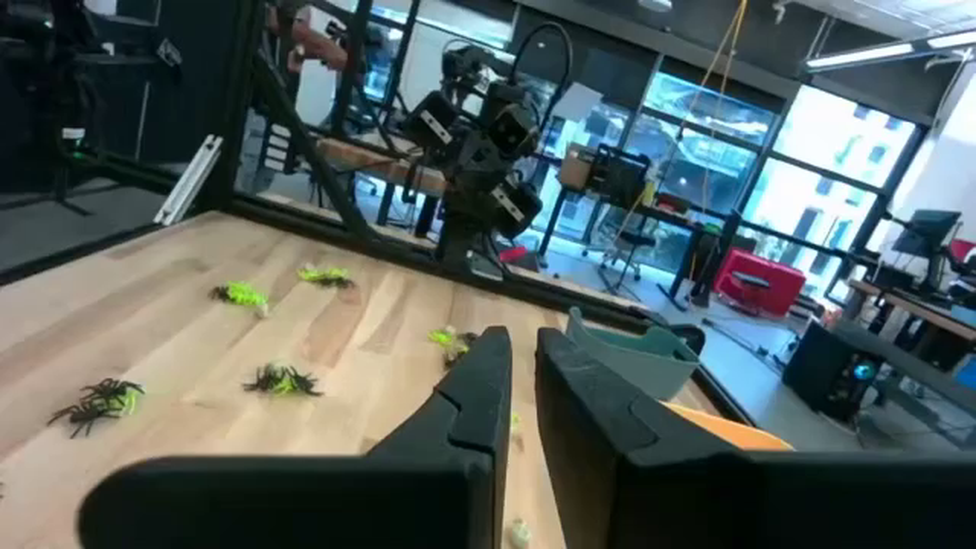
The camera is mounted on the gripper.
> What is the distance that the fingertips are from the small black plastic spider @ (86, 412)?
31.7cm
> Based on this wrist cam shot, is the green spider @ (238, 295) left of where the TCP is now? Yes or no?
yes
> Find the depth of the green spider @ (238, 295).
47.0cm
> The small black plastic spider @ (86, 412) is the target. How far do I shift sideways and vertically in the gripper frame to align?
left 25.0cm; down 12.8cm
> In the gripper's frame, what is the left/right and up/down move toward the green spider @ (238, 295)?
left 24.6cm; down 13.3cm
